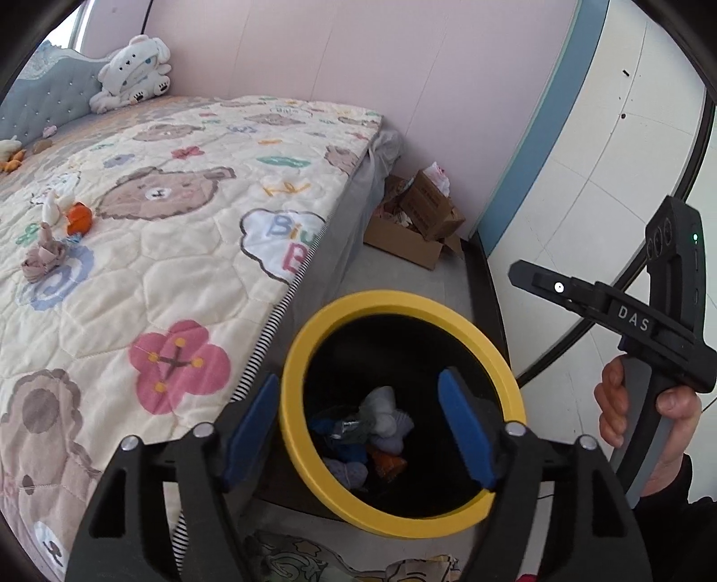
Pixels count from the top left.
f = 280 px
Of the spot at pixel (x=334, y=105) and the bin at (x=403, y=358), the one in front from the camera's view is the bin at (x=403, y=358).
The distance between the camera and the spot at pixel (x=132, y=346) comes out to 0.164 m.
The distance between the camera and the spot at pixel (x=516, y=135) comes out to 1.147 m.
Between the spot at pixel (x=393, y=478) and the spot at pixel (x=139, y=343), the one lying at greater depth is the spot at pixel (x=393, y=478).
In this image, the depth of the spot at pixel (x=416, y=371) is roughly 0.393 m.
In this image, the depth of the spot at pixel (x=439, y=323) is roughly 0.345 m.
The estimated distance from the spot at pixel (x=334, y=105) to the bin at (x=403, y=358) is 1.486 m.
Measured point to point, the spot at pixel (x=439, y=323) and the spot at pixel (x=516, y=135) are 1.489 m apart.
